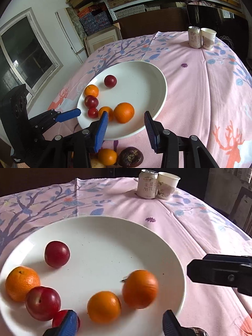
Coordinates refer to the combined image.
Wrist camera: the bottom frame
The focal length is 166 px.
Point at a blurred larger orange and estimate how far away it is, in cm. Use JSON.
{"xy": [140, 288], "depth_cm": 17.8}
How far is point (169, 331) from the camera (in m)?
0.102
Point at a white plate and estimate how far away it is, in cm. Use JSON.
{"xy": [111, 245], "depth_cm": 28.9}
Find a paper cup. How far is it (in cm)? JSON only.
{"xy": [167, 185], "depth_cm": 46.5}
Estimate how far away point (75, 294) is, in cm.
21.6
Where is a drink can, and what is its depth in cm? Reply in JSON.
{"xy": [147, 183], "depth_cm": 45.9}
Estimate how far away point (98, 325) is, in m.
0.186
